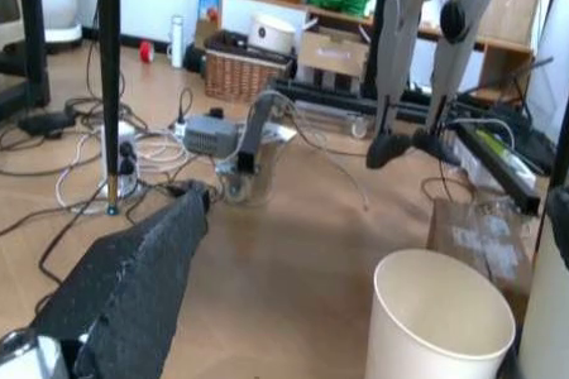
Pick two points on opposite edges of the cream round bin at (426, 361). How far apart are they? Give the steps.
Real span ~ 19.8 cm
Edge pixels: (368, 356), (497, 369)
Apparent span = sqrt((497 - 368)**2 + (369 - 356)**2) = 130 px
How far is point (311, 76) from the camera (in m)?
2.17
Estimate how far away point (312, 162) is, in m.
1.73
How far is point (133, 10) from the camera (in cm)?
256.1
